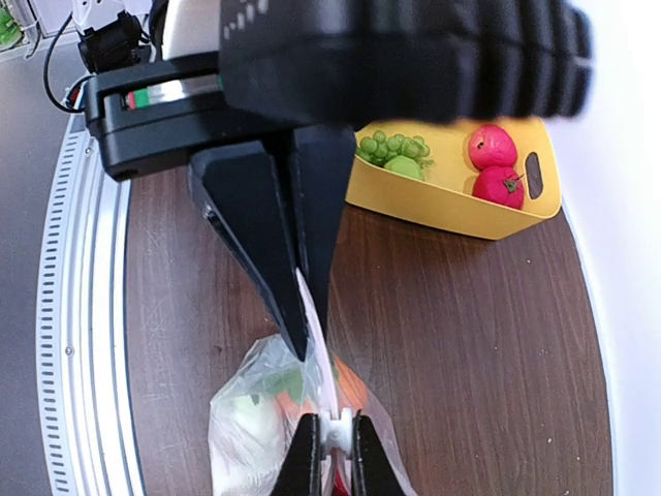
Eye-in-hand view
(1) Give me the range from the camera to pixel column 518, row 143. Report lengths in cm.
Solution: 47.5
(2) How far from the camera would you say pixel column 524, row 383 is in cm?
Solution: 42.0
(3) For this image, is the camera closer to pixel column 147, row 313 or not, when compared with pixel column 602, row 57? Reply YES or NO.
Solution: YES.
